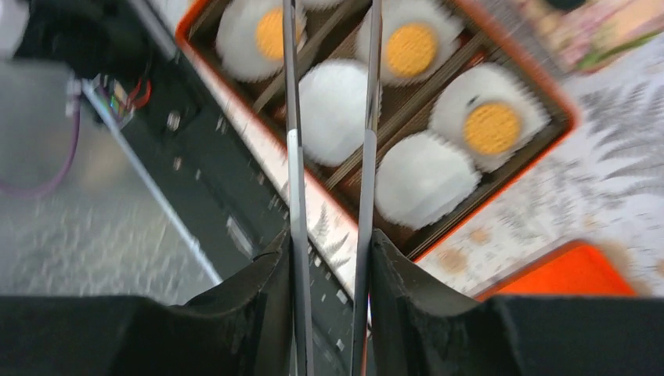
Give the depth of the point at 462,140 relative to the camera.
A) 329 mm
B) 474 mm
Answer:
A
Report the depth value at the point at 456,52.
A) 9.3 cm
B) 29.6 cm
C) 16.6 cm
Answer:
B
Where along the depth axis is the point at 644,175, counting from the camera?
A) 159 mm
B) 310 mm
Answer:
B
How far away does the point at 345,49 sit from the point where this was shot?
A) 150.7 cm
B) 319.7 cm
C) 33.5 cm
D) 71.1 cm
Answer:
C
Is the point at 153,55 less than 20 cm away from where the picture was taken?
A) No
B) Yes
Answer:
A
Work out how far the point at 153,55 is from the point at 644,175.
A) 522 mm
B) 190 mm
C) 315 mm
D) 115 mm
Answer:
A
